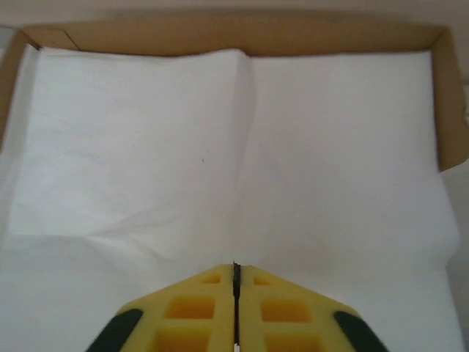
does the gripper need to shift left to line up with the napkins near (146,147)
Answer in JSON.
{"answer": true}
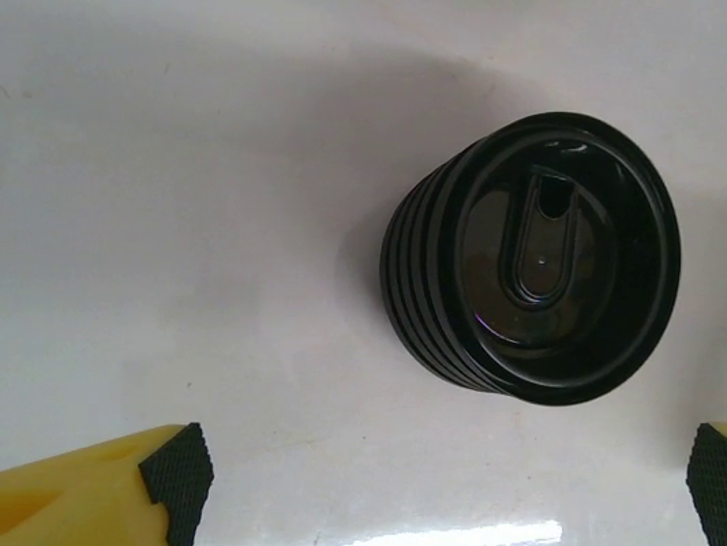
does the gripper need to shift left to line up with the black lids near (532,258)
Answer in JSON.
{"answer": false}
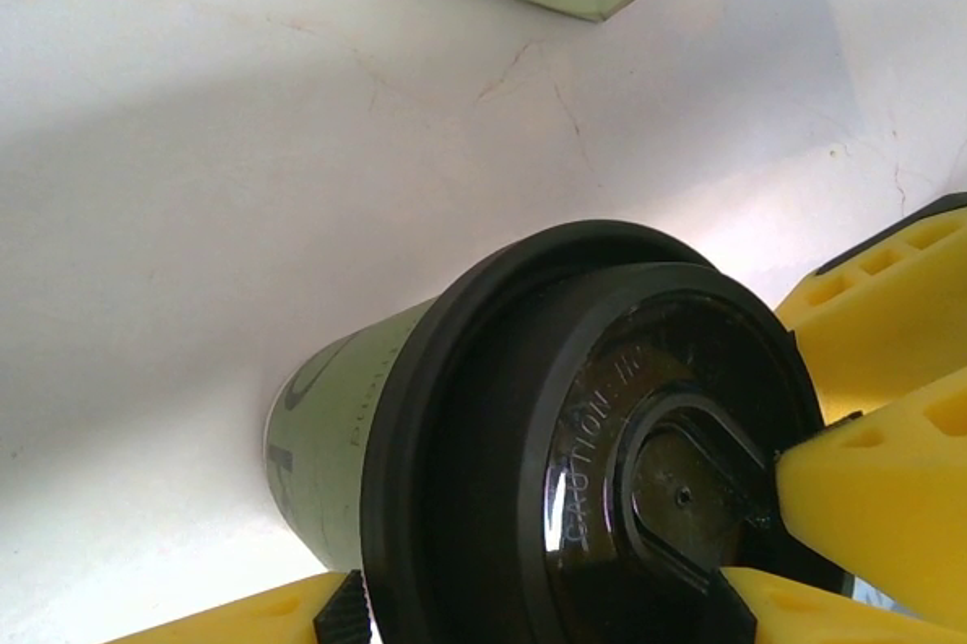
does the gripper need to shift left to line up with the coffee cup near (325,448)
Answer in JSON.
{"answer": true}
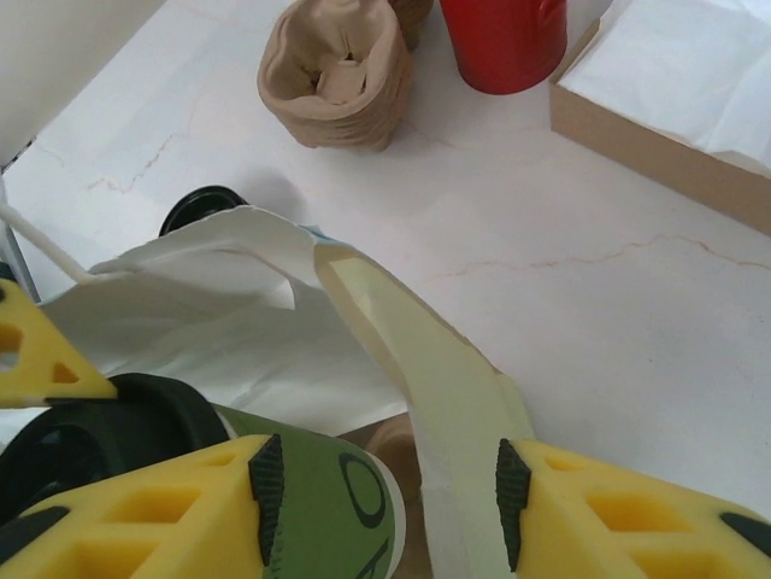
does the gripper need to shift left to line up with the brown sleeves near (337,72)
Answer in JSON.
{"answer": true}
